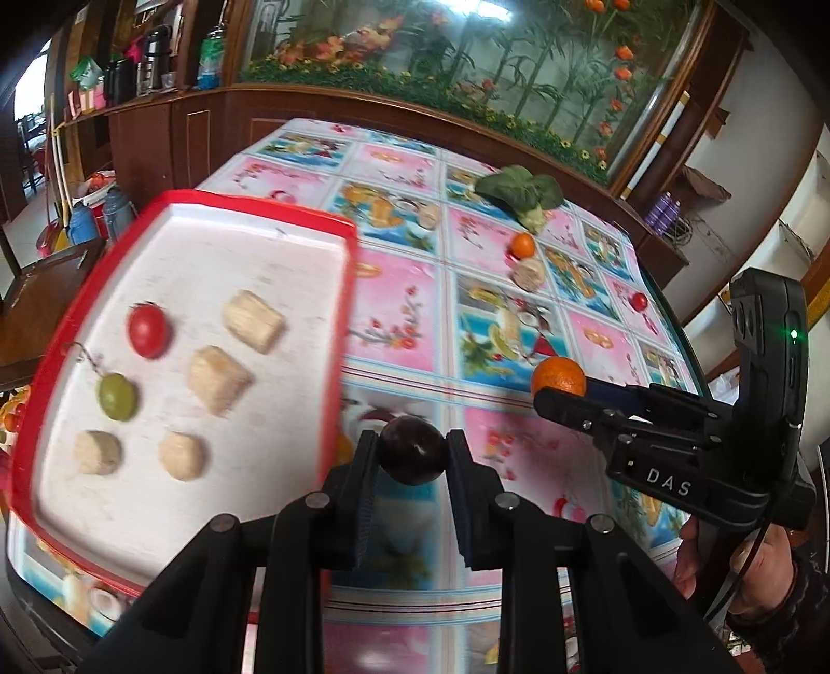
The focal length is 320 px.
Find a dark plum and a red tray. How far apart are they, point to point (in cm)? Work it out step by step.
Dark plum: pixel (414, 450), depth ≈ 10.4 cm
Red tray: pixel (343, 291), depth ≈ 23.2 cm
Offset across the image ≈ 9.6 cm
Depth offset = 23.2 - 10.4 = 12.8 cm
Total distance = √(offset across the image² + depth offset²) = √(9.6² + 12.8²) = 16.0 cm
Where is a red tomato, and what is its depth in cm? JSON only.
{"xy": [148, 331], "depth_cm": 14.3}
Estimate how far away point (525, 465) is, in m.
0.206
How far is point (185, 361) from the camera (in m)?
0.165
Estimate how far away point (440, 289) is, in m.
0.285
